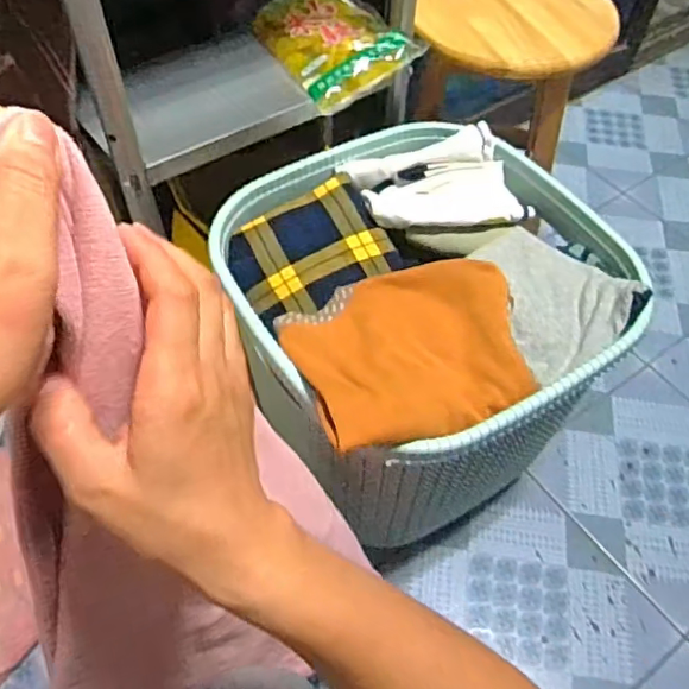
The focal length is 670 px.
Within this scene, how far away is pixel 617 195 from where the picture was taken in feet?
4.269

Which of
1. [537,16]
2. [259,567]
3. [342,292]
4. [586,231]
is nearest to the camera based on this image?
[259,567]

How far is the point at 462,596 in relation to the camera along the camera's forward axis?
2.852 feet

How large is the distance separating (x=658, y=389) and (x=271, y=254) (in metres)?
0.683

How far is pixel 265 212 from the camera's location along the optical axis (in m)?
0.762

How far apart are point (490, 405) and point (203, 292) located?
1.336 feet

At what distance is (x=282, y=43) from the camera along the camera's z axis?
2.624 ft

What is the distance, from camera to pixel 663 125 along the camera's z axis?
1.432m

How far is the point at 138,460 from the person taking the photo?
25.7 centimetres

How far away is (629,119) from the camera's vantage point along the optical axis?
1.430 meters

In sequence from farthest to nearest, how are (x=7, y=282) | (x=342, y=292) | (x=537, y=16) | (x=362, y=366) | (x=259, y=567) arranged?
1. (x=537, y=16)
2. (x=342, y=292)
3. (x=362, y=366)
4. (x=259, y=567)
5. (x=7, y=282)

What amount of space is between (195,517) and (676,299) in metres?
1.112

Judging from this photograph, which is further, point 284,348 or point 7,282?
point 284,348

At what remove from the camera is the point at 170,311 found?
10.41 inches

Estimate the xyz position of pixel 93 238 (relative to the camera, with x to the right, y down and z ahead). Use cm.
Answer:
(-9.5, -4.0, 25.2)

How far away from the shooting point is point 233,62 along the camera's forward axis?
79.9cm

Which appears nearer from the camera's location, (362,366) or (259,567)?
(259,567)

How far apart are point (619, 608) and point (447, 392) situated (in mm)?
466

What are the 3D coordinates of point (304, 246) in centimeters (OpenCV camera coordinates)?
(-4.5, -11.0, 75.4)

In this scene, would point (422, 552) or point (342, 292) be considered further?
point (422, 552)

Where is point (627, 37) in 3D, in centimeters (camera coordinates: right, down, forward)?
(62.6, -67.8, 147.9)

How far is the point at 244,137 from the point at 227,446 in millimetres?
545

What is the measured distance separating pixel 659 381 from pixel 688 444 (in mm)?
114
